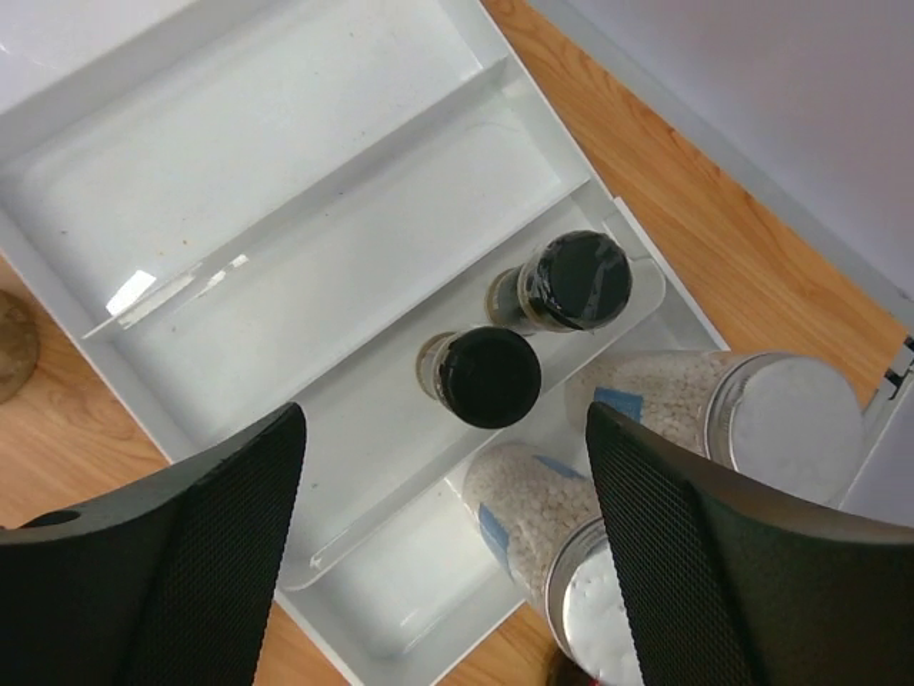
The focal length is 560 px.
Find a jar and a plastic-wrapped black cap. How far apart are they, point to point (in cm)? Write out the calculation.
Jar: pixel (573, 286), depth ≈ 22.4 cm
Plastic-wrapped black cap: pixel (490, 370), depth ≈ 21.8 cm
Difference in the image plane ≈ 4.8 cm
Depth difference = 22.4 - 21.8 = 0.6 cm
Distance = √(difference in the image plane² + depth difference²) = √(4.8² + 0.6²) = 4.8 cm
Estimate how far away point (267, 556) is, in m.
0.118
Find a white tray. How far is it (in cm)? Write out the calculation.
Location: (259, 200)
Edges: (159, 444), (560, 125)
Span in the image = √((560 - 159)² + (444 - 125)²) = 512 px
Physical span ≈ 26.6 cm
Depth = focal length · physical span / span in the image = 560 · 26.6 / 512 = 29.1 cm
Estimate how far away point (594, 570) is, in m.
0.182
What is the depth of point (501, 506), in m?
0.259
